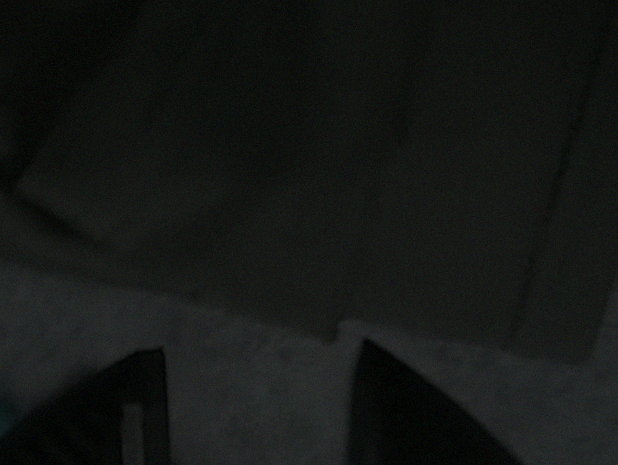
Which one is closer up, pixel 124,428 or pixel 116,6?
Pixel 124,428 is nearer the lens.
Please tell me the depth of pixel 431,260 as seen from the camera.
I'd say 19.5cm.
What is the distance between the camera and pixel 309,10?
Maybe 16.3cm.
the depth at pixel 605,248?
Depth: 20.0cm.
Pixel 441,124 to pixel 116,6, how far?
Estimated: 6.8cm.
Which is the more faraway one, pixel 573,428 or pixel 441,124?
Pixel 573,428 sits farther back.
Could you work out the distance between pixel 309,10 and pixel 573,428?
My estimate is 11.8cm.
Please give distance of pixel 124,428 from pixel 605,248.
Best guess: 12.2cm.
